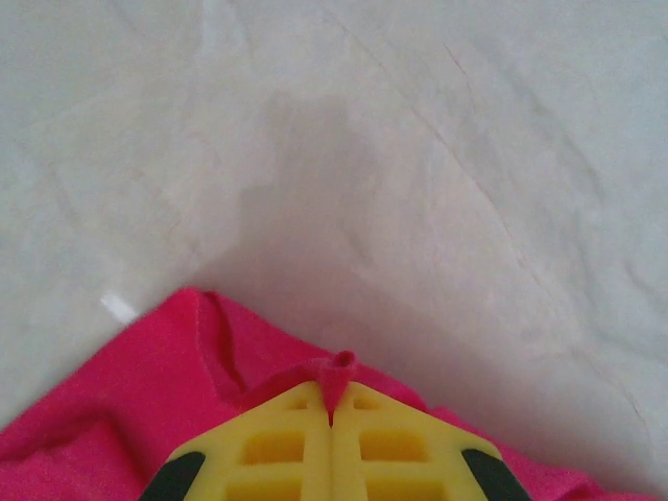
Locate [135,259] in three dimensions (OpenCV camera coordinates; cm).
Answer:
(-7.4, 0.3, 15.7)

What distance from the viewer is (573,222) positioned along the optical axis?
0.162 meters

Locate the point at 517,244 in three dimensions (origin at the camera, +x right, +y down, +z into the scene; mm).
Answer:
(76, -3, 164)

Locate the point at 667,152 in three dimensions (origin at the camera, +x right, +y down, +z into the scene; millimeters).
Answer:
(131, -38, 157)

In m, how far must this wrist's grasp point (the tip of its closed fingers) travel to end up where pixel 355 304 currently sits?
0.076

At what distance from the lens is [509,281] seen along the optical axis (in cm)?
16.8

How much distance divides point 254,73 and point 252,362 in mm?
106

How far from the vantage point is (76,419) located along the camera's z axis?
0.169 metres

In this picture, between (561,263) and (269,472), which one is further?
(561,263)

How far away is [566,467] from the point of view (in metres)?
0.196

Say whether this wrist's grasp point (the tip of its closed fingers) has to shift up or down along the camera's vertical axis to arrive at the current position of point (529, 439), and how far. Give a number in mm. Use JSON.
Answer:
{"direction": "down", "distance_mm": 53}

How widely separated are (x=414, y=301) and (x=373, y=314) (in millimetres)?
18

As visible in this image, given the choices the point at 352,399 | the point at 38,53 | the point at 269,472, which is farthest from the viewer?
the point at 38,53

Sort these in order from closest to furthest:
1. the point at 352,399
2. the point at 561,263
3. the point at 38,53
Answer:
the point at 352,399
the point at 38,53
the point at 561,263

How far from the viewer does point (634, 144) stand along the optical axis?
0.509 ft

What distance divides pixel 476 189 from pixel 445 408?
0.097m

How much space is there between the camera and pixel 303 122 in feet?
0.481

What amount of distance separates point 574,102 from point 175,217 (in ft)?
0.505

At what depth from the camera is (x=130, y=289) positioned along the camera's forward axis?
0.160 meters

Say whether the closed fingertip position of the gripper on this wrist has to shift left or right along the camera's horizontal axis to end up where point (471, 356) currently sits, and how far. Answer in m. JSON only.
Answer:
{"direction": "right", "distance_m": 0.061}

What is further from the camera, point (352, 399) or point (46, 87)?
point (46, 87)

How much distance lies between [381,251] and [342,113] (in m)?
0.054

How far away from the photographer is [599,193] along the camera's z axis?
0.524 feet

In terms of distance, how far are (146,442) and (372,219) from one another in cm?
13.0

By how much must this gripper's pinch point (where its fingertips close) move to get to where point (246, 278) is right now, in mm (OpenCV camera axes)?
(-33, -25, 68)

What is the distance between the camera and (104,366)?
16.5 cm

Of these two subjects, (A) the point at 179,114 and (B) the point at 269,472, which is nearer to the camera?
(B) the point at 269,472
